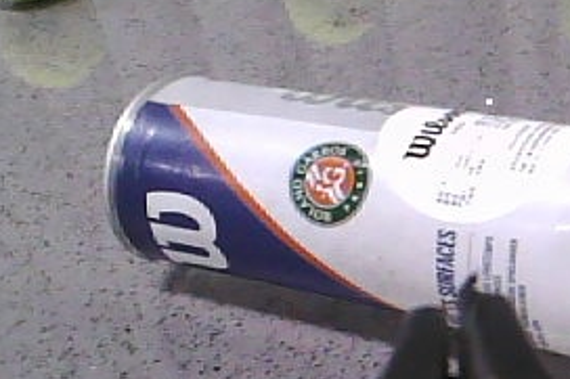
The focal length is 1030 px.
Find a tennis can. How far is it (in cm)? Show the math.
Pixel: (371, 202)
Edges: (395, 305), (428, 107)
Span in pixels = sqrt((428 - 395)**2 + (305 - 107)**2) = 201 px
Actual span ~ 6.8 cm
Depth = focal length * actual span / span in pixels = 1030 * 6.8 / 201 = 34.8 cm
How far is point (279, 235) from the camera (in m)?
0.352
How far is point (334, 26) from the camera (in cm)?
59.9
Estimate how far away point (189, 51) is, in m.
0.594
